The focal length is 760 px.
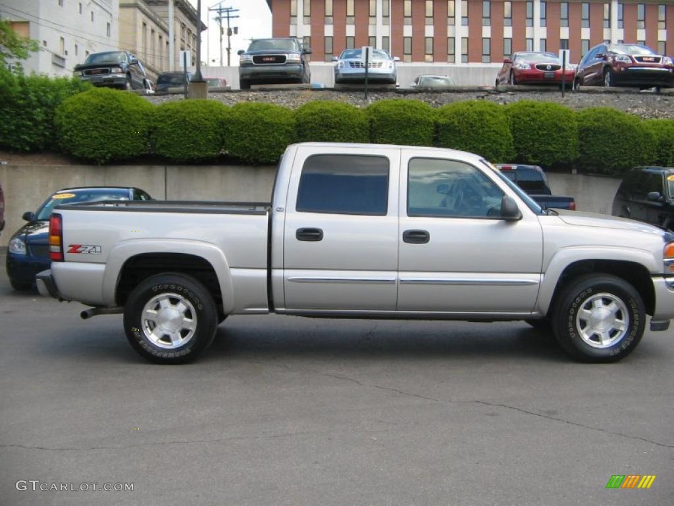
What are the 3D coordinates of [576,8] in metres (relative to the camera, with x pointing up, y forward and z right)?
(24.73, 77.25, 24.26)

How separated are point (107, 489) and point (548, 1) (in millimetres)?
80473

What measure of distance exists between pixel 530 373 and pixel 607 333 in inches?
34.2

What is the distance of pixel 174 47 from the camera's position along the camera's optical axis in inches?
3017

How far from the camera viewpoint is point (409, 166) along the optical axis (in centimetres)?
704

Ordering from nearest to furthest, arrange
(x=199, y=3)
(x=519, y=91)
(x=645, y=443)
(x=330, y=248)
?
(x=645, y=443) < (x=330, y=248) < (x=519, y=91) < (x=199, y=3)

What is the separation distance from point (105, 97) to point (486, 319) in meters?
14.5

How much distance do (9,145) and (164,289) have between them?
1462cm

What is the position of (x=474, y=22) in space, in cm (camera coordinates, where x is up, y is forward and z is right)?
(2318, 7675, 1379)

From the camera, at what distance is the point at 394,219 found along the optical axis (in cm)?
684

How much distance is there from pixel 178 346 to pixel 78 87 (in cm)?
1529

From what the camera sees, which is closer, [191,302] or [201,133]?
[191,302]

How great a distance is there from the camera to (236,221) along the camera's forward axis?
6.80 m

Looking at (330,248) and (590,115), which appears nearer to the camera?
(330,248)

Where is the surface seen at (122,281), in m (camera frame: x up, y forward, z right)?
(-0.27, 7.25, -2.03)

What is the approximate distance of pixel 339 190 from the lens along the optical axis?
6.98 meters

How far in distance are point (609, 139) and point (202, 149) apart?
33.3ft

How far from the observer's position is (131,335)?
687cm

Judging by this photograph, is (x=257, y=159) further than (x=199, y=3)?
No

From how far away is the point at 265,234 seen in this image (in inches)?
266

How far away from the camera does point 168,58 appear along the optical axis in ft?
260

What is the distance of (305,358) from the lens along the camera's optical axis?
24.3 ft

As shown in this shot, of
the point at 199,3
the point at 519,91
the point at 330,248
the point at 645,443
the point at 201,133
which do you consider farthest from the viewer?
the point at 199,3
